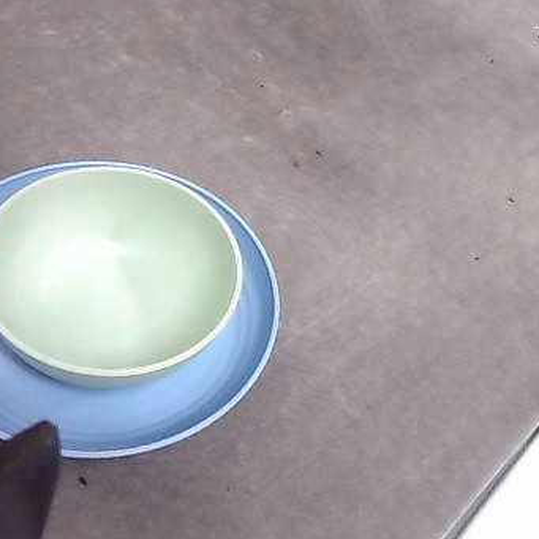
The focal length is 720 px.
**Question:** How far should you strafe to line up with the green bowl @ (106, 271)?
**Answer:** It's 0.138 meters to the left.

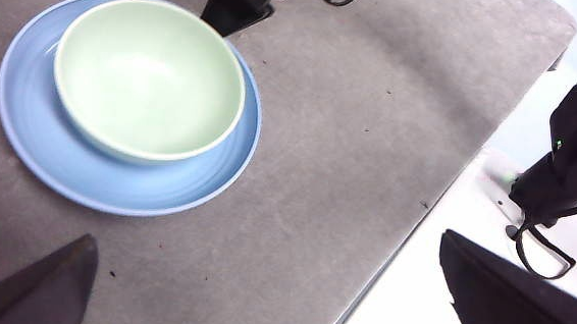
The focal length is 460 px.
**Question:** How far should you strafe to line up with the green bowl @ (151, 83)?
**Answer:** It's 0.114 meters to the left.

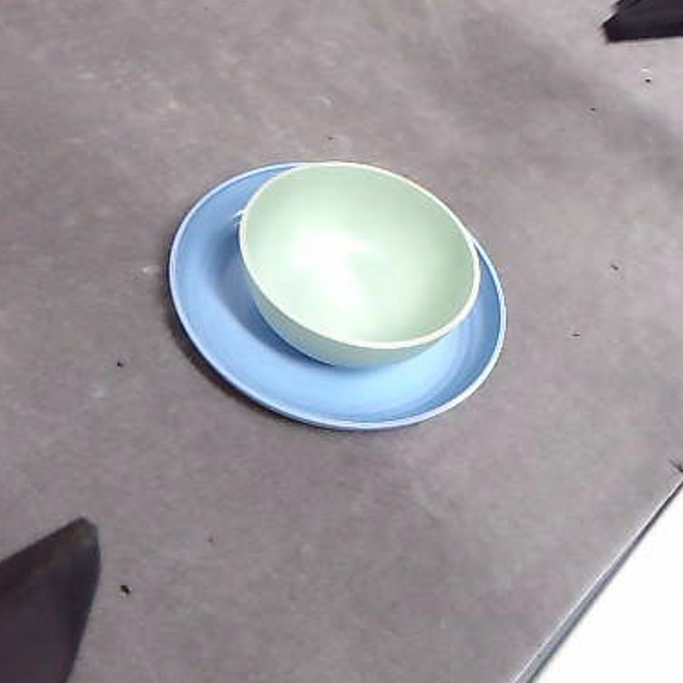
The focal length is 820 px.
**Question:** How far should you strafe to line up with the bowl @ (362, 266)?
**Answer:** It's 0.028 meters to the left.

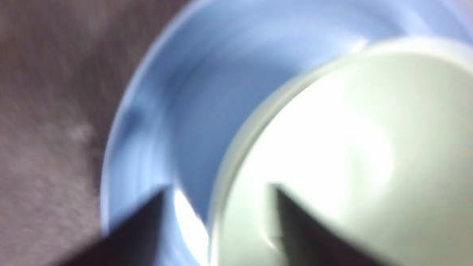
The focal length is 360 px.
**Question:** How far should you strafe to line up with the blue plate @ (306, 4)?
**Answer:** It's 0.037 meters to the right.

